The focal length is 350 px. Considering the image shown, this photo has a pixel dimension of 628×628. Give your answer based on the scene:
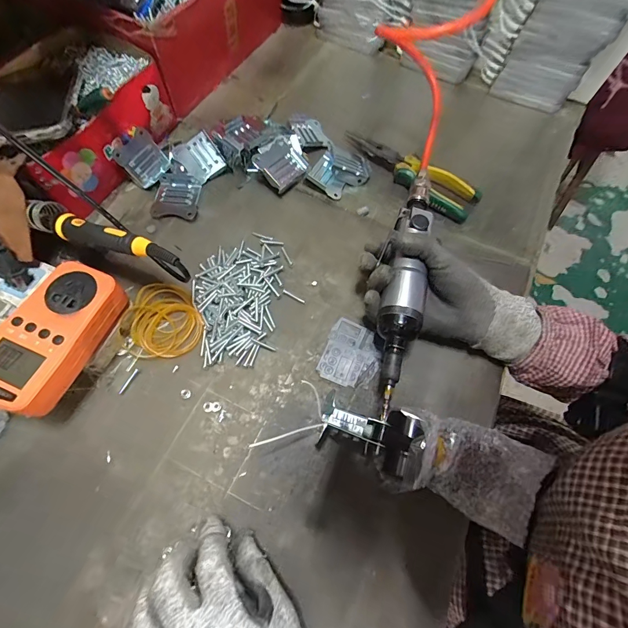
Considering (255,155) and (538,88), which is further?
(538,88)

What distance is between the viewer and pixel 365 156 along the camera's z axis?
47.9 cm

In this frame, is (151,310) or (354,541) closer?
(354,541)

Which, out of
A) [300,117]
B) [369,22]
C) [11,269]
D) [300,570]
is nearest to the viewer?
[300,570]

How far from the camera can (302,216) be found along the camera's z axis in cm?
43.7

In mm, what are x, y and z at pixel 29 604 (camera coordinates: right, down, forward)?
(-216, 220, 266)

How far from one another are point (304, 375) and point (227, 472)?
0.368 ft

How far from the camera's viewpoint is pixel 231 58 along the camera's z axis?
0.545 m

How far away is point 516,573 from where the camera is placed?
360 mm

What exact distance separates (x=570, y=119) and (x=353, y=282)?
46.9 centimetres

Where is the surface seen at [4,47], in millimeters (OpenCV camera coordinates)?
(-431, -371, 489)

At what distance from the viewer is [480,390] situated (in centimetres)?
35.0

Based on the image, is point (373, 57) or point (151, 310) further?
point (373, 57)

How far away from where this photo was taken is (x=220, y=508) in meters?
0.300

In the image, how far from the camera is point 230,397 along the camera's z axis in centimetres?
34.2

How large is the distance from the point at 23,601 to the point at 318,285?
14.23 inches

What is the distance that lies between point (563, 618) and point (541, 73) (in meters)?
0.635

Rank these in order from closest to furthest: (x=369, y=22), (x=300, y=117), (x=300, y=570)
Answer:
1. (x=300, y=570)
2. (x=300, y=117)
3. (x=369, y=22)

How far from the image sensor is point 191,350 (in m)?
0.357

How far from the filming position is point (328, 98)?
1.824ft

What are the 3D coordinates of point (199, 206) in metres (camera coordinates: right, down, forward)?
(-0.141, -0.132, 0.432)

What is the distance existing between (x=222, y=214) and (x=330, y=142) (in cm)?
17.7

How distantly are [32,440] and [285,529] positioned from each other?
0.240m
